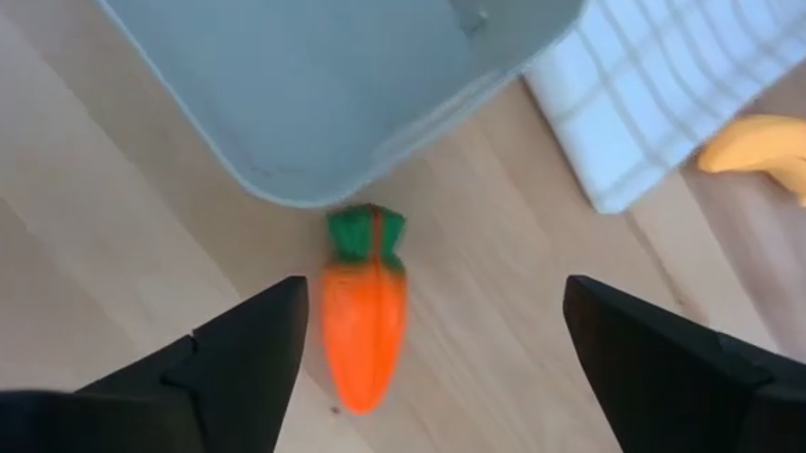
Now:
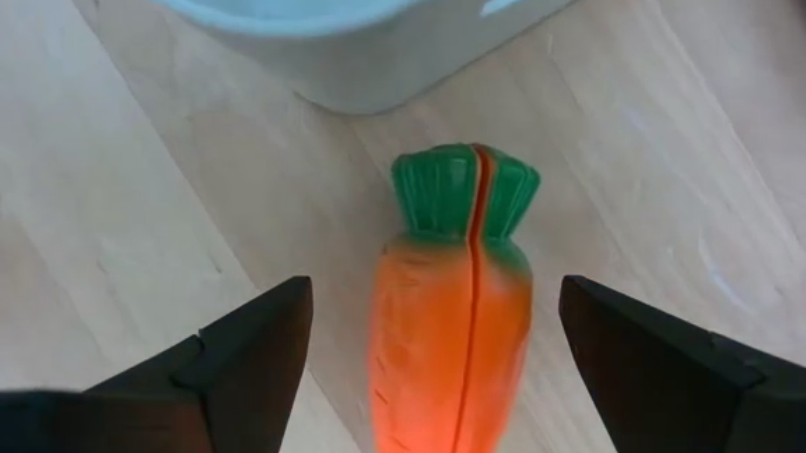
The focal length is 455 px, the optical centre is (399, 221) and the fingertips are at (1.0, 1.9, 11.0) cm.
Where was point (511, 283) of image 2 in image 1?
[396, 276]
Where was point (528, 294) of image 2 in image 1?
[405, 281]
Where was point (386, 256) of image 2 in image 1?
[328, 270]
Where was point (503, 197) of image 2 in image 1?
[389, 234]
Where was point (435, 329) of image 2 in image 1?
[358, 304]
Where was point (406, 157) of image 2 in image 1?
[333, 214]
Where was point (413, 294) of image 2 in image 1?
[345, 288]
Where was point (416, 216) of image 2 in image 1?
[342, 248]
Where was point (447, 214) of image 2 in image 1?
[359, 245]
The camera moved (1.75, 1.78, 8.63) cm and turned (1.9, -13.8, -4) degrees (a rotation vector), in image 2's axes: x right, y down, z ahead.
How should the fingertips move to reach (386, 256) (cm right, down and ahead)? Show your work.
Match in image 1: (328, 270)
Lens distortion: small
Without the rotation = (328, 270) rotated by (-1.9, 13.8, 4) degrees = (434, 284)
Disparity in x = 434 - 386 = 48 px
Pixels from centre = 434 - 399 = 35 px
Depth = (focal length * move right - pixels from centre * move ahead) / disparity = (455 * 1.75 - 35 * 8.63) / 48 = (796.25 - 302.05) / 48 = 494.2 / 48 = 10.3 cm
Right of the camera = (x - centre x) * depth / focal length = (386 - 399) * 10.3 / 455 = -0.3 cm
Down from the camera = (y - centre y) * depth / focal length = (256 - 221) * 10.3 / 455 = 0.8 cm
Offset = (right, down, depth) - fingertips = (-0.3, 0.8, 10.3) - (1.0, 1.9, 11.0) = (-1.3, -1.1, -0.7) cm
Between the fingers? maybe
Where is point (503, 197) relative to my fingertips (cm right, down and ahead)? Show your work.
Match in image 1: (389, 234)
Lens distortion: small
Without the rotation = (389, 234) rotated by (-1.9, 13.8, 4) degrees = (499, 253)
Disparity in y = 253 - 197 = 56 px
Pixels from centre = 253 - 221 = 32 px
Depth = (focal length * move down - pixels from centre * move ahead) / disparity = (455 * 1.78 - 32 * 8.63) / 56 = (809.9 - 276.16) / 56 = 533.74 / 56 = 9.5 cm
Right of the camera = (x - centre x) * depth / focal length = (503 - 399) * 9.5 / 455 = 2.2 cm
Down from the camera = (y - centre y) * depth / focal length = (197 - 221) * 9.5 / 455 = -0.5 cm
Offset = (right, down, depth) - fingertips = (2.2, -0.5, 9.5) - (1.0, 1.9, 11.0) = (1.2, -2.4, -1.5) cm
Between the fingers? no
